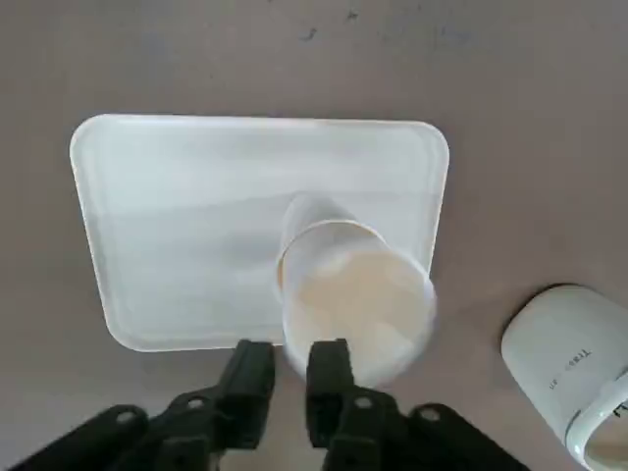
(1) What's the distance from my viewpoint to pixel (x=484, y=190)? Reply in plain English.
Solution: In camera coordinates, pixel (x=484, y=190) has a depth of 35.1 cm.
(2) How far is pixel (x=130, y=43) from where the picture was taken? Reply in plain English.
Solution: Pixel (x=130, y=43) appears at a camera distance of 27.1 cm.
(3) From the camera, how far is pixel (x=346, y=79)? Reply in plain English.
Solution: By my estimate, pixel (x=346, y=79) is 29.9 cm from the camera.
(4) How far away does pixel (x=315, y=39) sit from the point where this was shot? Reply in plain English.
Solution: The camera's distance to pixel (x=315, y=39) comes out to 28.5 cm.
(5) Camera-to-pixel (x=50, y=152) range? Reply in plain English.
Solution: From where the picture was taken, pixel (x=50, y=152) is about 29.2 cm away.
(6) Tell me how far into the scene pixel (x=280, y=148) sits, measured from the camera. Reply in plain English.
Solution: Looking through the camera, pixel (x=280, y=148) is about 30.9 cm away.
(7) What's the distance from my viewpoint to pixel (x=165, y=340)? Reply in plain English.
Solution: The depth of pixel (x=165, y=340) is 36.6 cm.
